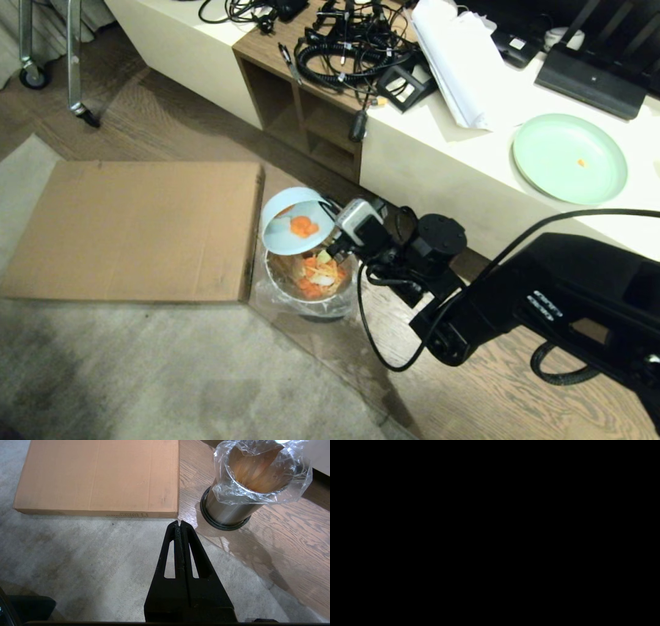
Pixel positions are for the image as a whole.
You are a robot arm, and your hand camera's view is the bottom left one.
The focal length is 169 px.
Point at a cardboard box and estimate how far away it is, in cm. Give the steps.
Pixel: (97, 476)
Edges: (20, 477), (179, 479)
Span in the image = sqrt((179 - 20)**2 + (479 - 477)**2) = 159 px
Actual span ~ 70.1 cm
Distance from the camera = focal length * actual span / span in the image = 169 * 70.1 / 159 = 74.5 cm
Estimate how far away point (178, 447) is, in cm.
78.9
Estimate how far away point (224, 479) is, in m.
0.480
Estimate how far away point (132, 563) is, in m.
0.725
